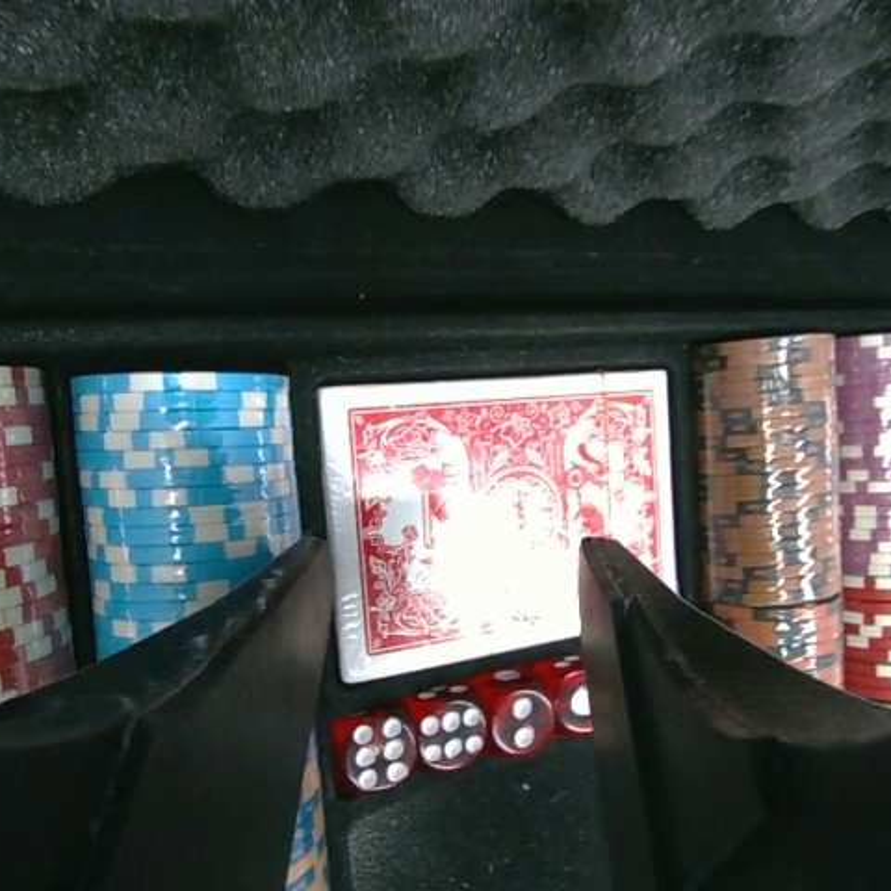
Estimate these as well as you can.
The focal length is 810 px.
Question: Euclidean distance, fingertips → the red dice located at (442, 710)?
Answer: Roughly 52 mm

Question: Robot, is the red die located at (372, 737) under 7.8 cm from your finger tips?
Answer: Yes

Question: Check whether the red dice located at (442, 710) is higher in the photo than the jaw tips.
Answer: No

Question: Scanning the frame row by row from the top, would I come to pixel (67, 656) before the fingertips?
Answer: No

